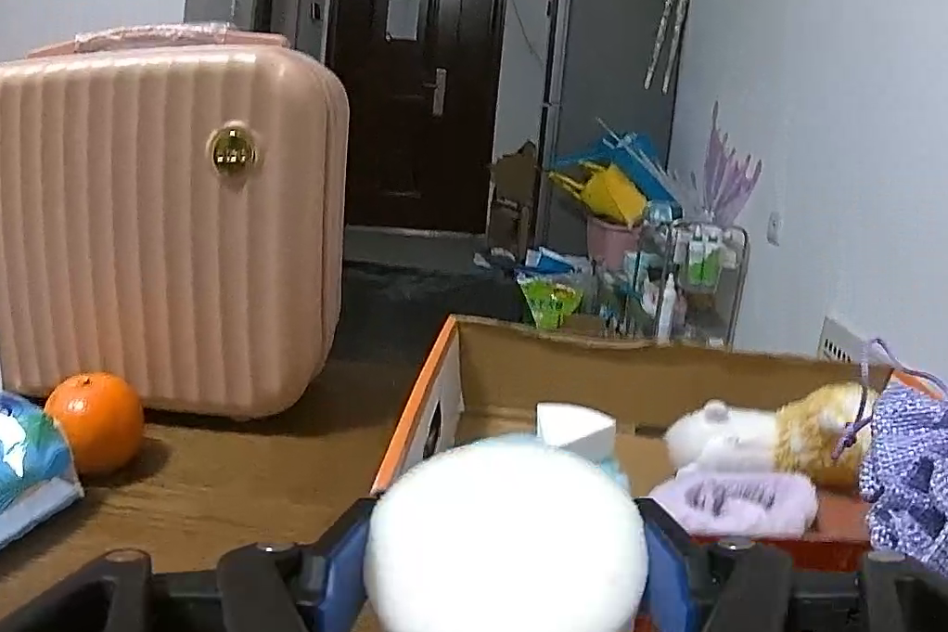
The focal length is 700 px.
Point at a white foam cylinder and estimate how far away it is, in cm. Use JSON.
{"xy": [504, 568], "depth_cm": 11.6}
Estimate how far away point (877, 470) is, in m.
0.16
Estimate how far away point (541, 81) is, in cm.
442.7
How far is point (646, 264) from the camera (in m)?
2.20
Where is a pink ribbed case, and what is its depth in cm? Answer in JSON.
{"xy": [92, 212], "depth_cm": 35.9}
